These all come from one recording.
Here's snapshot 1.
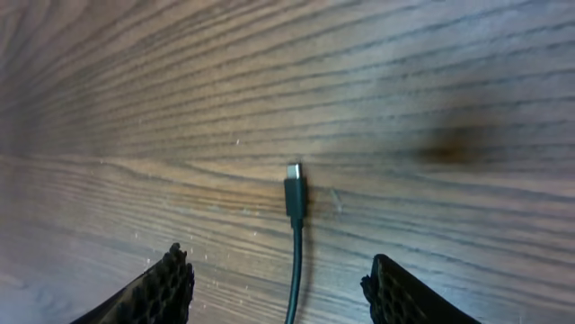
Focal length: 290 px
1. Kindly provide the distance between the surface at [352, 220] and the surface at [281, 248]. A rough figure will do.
5cm
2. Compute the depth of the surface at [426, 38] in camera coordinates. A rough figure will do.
12cm
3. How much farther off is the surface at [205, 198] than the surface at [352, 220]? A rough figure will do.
4cm
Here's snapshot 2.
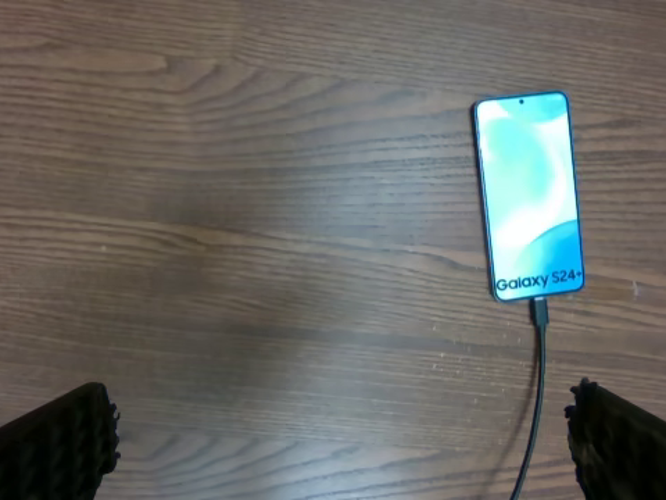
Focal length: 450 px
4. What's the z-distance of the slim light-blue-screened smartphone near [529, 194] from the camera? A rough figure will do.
35cm
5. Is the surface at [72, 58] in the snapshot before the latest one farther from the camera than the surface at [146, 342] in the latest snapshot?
no
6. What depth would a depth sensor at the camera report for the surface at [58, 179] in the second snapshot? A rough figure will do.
33cm
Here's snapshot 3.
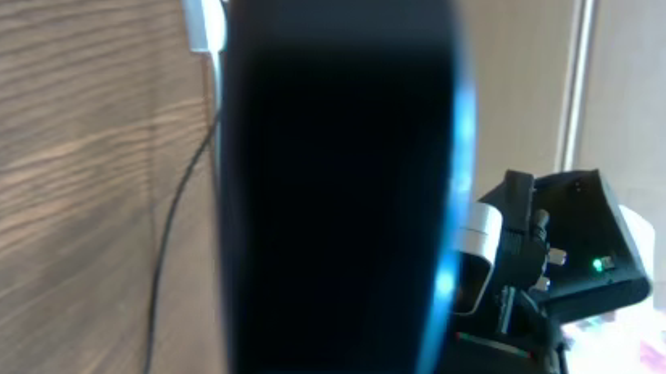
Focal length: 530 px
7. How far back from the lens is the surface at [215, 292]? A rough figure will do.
58cm
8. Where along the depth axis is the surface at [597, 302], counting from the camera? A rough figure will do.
27cm
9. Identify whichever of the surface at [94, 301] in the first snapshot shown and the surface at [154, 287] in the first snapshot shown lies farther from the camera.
the surface at [94, 301] in the first snapshot shown
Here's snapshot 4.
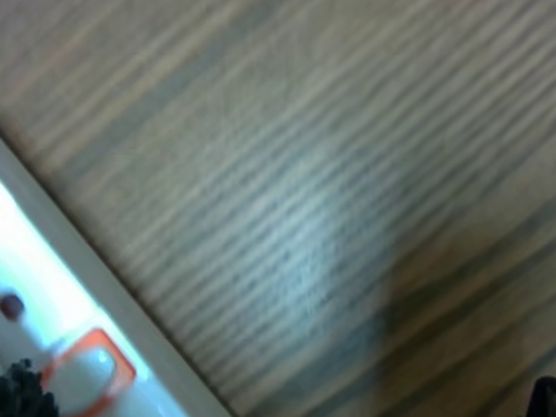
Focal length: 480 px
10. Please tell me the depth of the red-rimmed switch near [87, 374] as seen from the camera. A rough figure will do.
11cm
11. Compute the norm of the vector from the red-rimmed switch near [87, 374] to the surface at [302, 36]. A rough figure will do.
10cm
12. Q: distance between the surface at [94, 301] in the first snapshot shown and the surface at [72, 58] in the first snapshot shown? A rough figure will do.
23cm
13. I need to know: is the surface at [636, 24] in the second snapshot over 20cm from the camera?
yes
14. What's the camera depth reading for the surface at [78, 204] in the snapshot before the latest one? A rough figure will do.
35cm
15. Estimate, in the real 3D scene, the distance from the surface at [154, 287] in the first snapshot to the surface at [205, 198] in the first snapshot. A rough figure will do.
12cm
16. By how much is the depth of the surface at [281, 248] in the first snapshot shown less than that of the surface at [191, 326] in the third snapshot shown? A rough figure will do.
35cm
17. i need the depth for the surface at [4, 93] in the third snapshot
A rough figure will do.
29cm
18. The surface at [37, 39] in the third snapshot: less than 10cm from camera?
no
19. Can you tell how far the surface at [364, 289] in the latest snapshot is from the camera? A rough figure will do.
12cm
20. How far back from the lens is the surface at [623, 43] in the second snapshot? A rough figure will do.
36cm
